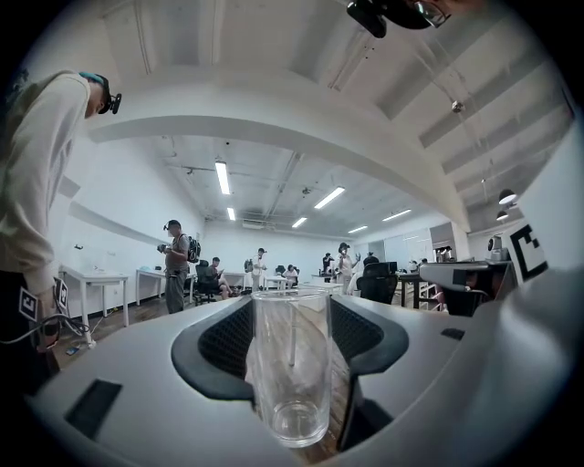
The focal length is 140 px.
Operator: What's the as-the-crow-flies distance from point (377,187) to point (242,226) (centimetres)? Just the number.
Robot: 564.0
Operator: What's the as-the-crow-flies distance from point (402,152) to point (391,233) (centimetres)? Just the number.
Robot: 487.9
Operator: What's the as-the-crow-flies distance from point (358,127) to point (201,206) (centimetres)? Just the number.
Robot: 540.7
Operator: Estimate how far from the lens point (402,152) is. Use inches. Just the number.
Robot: 60.7
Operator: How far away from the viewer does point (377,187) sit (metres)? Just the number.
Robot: 4.037
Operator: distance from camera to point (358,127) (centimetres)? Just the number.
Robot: 128.0
